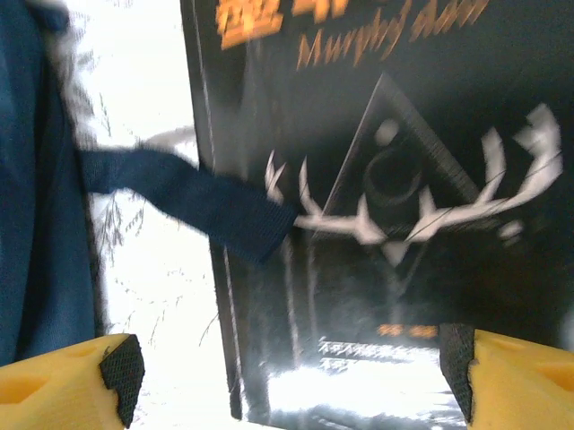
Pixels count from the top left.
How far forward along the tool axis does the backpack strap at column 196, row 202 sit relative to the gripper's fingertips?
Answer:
Roughly 56 mm ahead of the tips.
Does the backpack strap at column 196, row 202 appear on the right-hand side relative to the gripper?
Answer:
No
